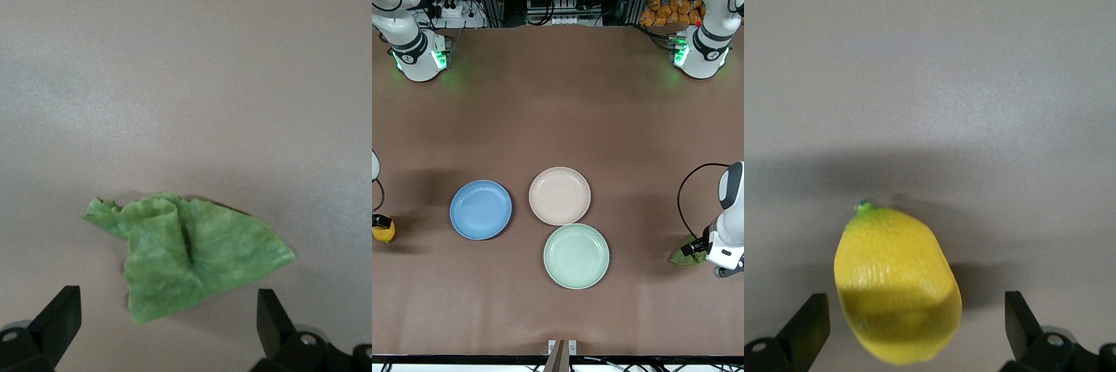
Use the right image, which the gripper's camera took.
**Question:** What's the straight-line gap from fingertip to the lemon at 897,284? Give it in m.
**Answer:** The fingertips are 0.024 m from the lemon at 897,284.

